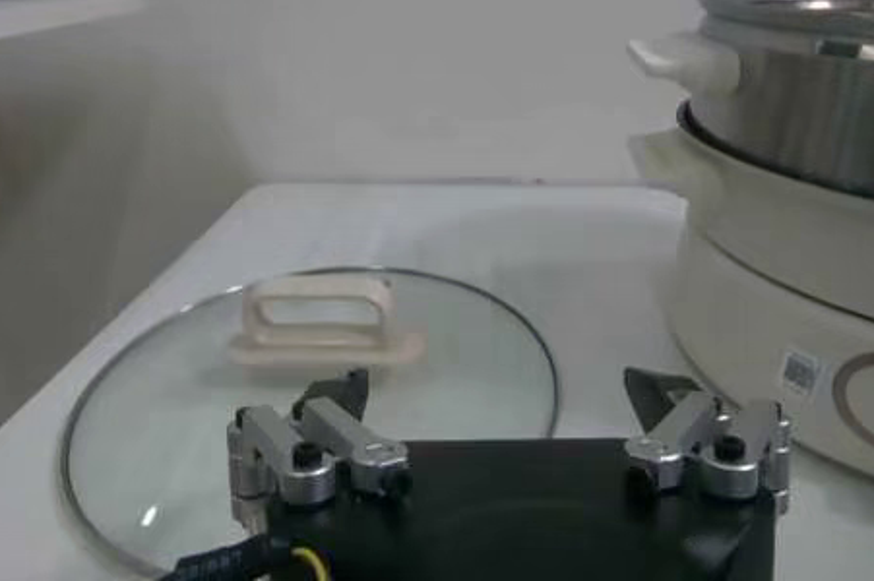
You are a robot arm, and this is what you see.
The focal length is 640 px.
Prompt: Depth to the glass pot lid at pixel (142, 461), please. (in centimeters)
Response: 33 cm

